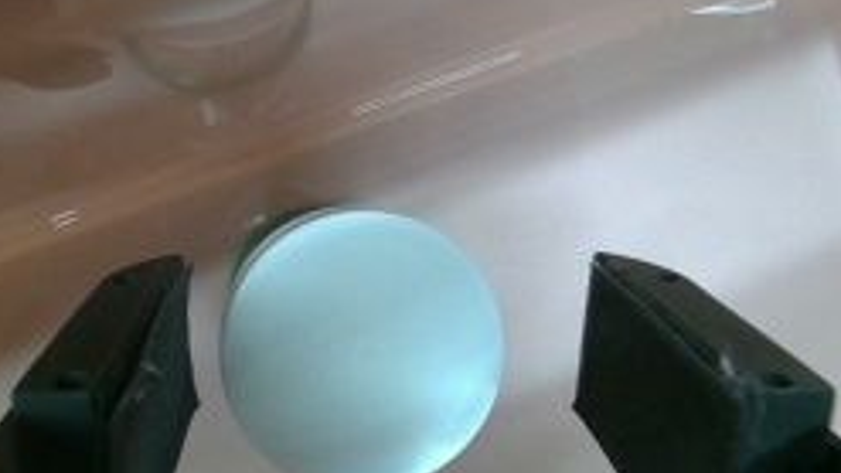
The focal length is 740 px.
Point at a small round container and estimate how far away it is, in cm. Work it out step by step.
Position in the image: (362, 318)
Opposite edges: (223, 352), (502, 352)
Apparent span = 502 - 223 = 279 px
Real span ≈ 3.9 cm
Distance = focal length * real span / apparent span = 740 * 3.9 / 279 = 10.3 cm
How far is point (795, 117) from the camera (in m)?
0.17
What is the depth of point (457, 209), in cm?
15.7
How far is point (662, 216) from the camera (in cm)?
16.3
